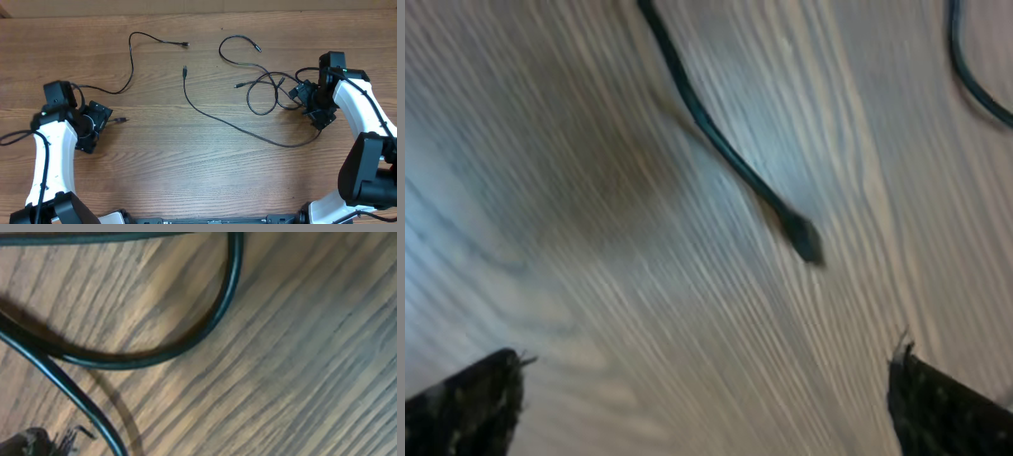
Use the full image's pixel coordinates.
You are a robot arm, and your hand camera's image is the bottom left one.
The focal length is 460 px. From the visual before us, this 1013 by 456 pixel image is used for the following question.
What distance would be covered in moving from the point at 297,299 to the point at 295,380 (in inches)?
1.22

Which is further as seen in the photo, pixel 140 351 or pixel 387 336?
pixel 140 351

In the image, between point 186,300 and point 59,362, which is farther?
point 59,362

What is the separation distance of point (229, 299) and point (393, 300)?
0.051 meters

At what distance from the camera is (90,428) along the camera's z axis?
19.6 centimetres

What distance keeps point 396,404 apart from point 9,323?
0.139m

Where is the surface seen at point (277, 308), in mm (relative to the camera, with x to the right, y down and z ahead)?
(26, -11, 146)

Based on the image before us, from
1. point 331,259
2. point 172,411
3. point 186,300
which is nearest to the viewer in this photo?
point 331,259

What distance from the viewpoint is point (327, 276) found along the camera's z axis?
0.136m

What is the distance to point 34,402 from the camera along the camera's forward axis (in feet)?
0.645

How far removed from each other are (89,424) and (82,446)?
1.3 centimetres

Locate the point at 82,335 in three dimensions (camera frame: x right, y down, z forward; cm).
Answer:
(-4.0, -0.4, 17.4)

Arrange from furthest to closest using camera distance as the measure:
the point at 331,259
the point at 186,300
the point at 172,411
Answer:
the point at 172,411
the point at 186,300
the point at 331,259

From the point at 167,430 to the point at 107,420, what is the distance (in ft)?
0.072

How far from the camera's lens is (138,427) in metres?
0.188

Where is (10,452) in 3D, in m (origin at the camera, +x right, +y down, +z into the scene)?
(-0.032, 0.018, 0.090)

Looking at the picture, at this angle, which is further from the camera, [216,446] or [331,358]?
[216,446]

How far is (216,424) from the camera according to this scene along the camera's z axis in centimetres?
17.7

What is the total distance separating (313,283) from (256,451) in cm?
7.2

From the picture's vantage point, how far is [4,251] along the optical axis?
0.166 meters

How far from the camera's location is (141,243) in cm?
14.9

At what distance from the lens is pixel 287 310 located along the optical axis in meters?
0.145

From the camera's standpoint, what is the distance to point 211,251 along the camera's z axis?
14.3 cm
